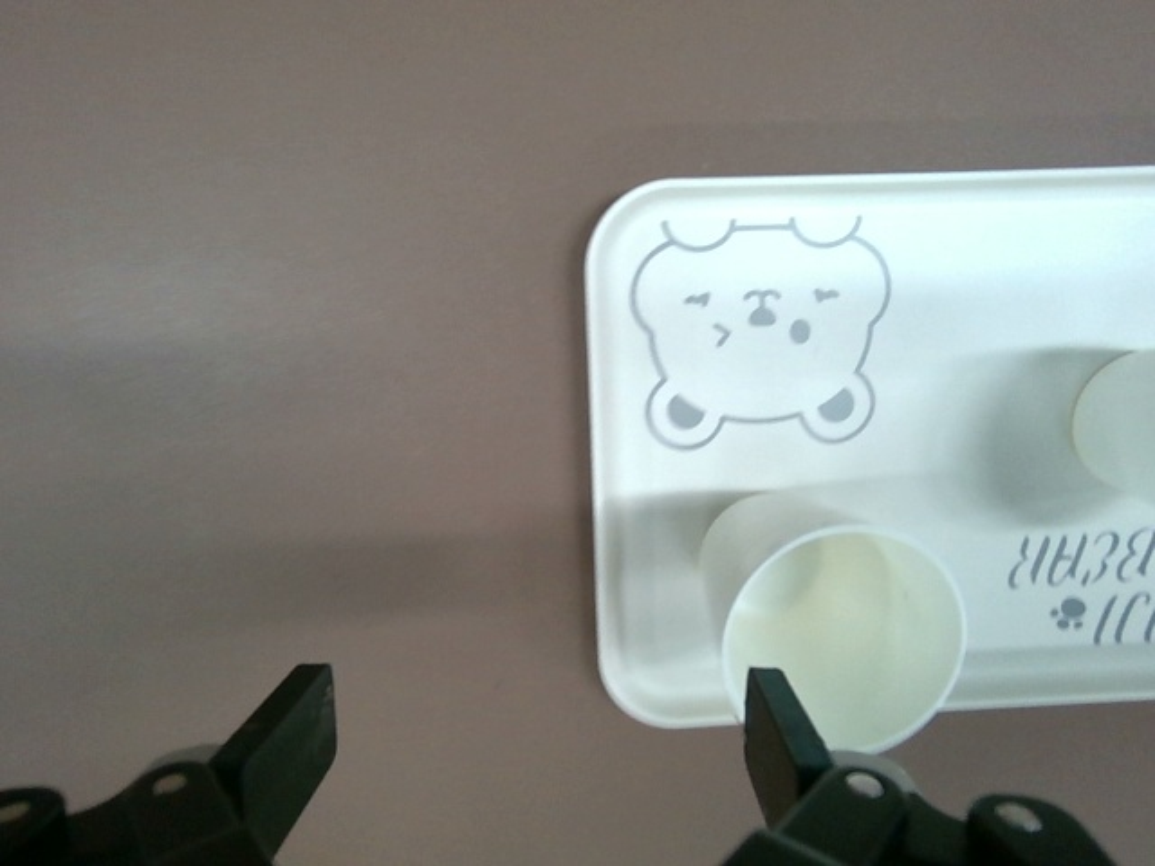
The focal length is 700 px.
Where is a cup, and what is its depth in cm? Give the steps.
Location: (1112, 424)
Opposite edges: (1113, 361), (1113, 486)
Span in the image = 486 - 361 = 125 px
Physical span: about 5.1 cm
Depth = focal length * physical span / span in the image = 700 * 5.1 / 125 = 28.6 cm
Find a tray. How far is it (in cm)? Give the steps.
Location: (941, 311)
Opposite edges: (592, 455), (1068, 443)
Span in the image = sqrt((1068 - 592)^2 + (455 - 443)^2) = 476 px
Physical span: about 20.1 cm
Depth = focal length * physical span / span in the image = 700 * 20.1 / 476 = 29.6 cm
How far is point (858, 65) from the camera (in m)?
0.266
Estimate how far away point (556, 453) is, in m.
0.287
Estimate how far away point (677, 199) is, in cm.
26.8
